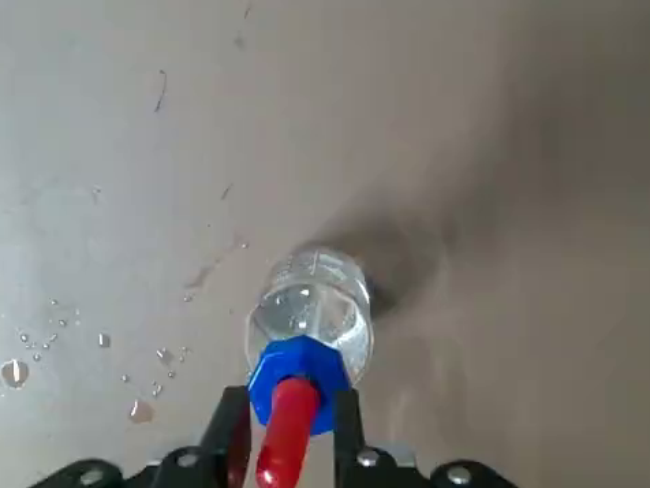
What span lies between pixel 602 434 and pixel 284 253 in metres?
0.21

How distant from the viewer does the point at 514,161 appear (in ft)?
0.88

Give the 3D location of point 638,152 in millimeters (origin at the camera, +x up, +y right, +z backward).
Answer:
(46, 159, -266)

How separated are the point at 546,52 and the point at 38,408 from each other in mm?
337

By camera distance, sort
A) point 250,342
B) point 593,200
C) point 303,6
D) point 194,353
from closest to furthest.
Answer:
point 250,342
point 303,6
point 593,200
point 194,353

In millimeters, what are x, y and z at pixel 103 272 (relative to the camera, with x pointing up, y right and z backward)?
(-16, -120, -286)

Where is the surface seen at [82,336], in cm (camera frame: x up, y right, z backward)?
(-5.2, -13.6, -29.5)

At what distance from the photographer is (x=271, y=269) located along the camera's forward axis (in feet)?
0.93

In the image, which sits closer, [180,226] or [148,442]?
[180,226]

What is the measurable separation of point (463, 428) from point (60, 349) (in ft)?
0.76

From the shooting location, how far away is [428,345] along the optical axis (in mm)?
293

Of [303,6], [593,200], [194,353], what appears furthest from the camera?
[194,353]

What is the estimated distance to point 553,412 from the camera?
11.87 inches

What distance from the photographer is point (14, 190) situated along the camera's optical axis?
10.86 inches

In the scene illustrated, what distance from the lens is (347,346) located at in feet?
0.67

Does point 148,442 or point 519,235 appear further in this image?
point 148,442

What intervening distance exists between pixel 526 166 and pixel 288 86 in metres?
0.13

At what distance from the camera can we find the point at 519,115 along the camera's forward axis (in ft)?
0.86

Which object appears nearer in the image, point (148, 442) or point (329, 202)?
point (329, 202)

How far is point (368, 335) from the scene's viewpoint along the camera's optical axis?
21.9 centimetres

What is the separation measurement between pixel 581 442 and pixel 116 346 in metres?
0.27

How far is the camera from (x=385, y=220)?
276 millimetres

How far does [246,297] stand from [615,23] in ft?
0.76
